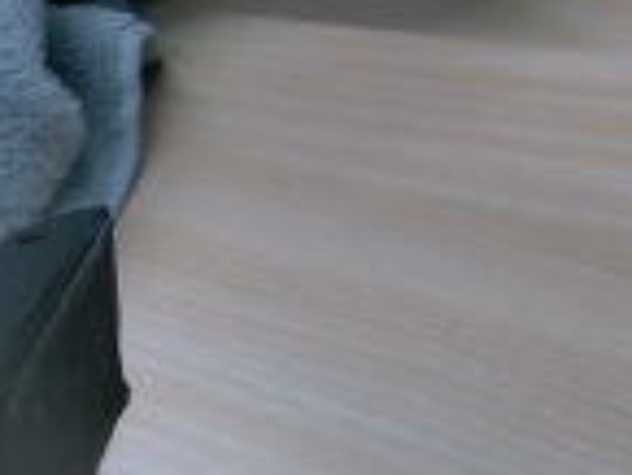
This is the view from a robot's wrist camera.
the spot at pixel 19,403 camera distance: 7 centimetres
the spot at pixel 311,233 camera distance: 19 centimetres
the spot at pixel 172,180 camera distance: 20 centimetres
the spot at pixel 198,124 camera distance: 21 centimetres
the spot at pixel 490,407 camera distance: 15 centimetres
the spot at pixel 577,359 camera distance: 16 centimetres
